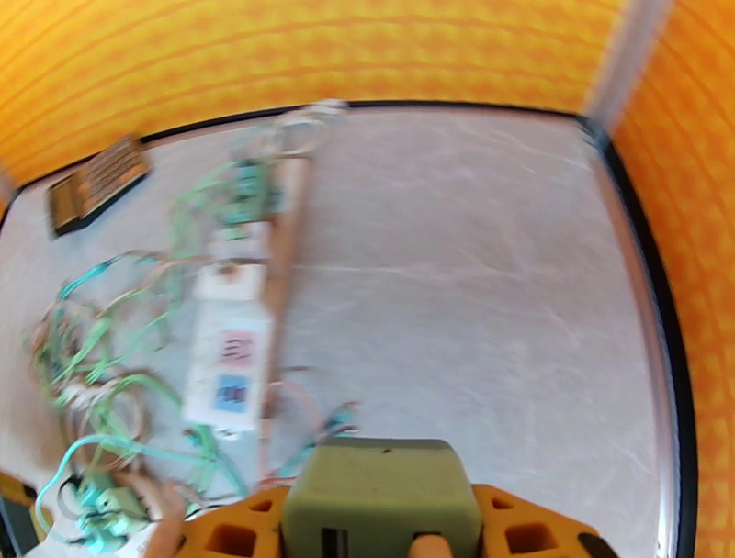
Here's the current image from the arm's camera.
| the point at (x=107, y=485) depth from viewpoint | 25.8 cm |
| closer to viewer the green plug @ (x=380, y=481) vs the point at (x=577, y=228) | The green plug @ (x=380, y=481) |
| depth of the point at (x=624, y=103) | 43.6 cm |
| the point at (x=617, y=248) to the green plug @ (x=380, y=481) dist | 45.7 cm |
| the point at (x=444, y=502) depth estimate | 6.5 cm |
| the point at (x=393, y=482) or the point at (x=617, y=248) farther away | The point at (x=617, y=248) |
| the point at (x=409, y=341) distance to camera | 37.0 cm |
| Distance (the point at (x=577, y=228), the point at (x=107, y=485)) | 58.3 cm |
